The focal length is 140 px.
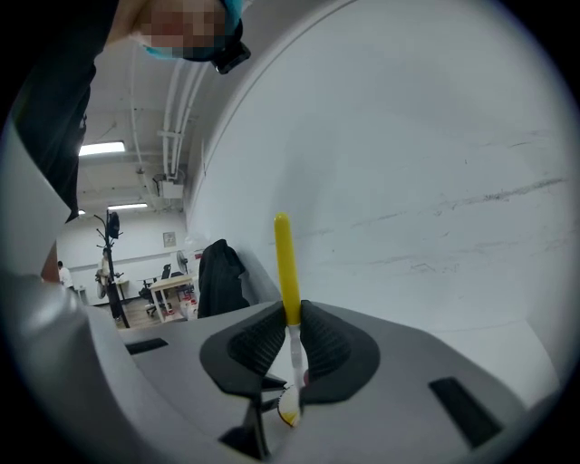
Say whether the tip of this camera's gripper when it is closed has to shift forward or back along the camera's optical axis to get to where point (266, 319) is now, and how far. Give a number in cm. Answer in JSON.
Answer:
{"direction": "back", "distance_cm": 2.5}

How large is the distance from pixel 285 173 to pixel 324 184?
0.682 feet

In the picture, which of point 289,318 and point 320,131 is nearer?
point 289,318

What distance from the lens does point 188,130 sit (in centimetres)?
204.3

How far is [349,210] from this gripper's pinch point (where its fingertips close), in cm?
34.4

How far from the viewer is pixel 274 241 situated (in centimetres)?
65.2

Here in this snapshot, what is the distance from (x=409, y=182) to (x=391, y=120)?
0.578 feet

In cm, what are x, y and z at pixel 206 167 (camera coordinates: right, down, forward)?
(-117.4, -89.3, 160.6)

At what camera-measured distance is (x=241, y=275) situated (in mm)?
1002

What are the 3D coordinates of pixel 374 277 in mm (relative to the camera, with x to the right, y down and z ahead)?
(233, 128, 339)

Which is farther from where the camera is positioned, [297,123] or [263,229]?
[263,229]

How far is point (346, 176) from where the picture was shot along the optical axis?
37.2 centimetres

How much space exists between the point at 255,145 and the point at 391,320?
3.279 ft

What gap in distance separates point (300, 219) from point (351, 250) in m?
0.220

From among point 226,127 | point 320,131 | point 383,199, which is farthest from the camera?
point 226,127

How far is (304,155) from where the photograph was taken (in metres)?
0.472

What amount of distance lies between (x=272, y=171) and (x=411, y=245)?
0.605m

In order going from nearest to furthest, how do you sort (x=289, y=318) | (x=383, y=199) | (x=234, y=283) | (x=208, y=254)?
(x=289, y=318) < (x=383, y=199) < (x=234, y=283) < (x=208, y=254)

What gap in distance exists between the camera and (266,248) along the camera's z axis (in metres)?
0.703

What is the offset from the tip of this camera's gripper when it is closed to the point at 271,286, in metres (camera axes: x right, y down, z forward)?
(-0.104, 0.250, 0.615)

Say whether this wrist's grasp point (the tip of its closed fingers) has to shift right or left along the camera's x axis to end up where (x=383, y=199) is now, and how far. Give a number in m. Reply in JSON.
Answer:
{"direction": "right", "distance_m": 0.243}

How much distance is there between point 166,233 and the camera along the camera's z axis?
4390mm

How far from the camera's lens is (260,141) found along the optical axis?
2.199 ft

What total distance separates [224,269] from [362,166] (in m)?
0.731

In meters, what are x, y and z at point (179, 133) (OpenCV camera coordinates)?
(-1.646, -1.453, 1.420)

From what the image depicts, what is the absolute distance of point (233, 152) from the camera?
934 mm

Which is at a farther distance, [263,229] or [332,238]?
[263,229]
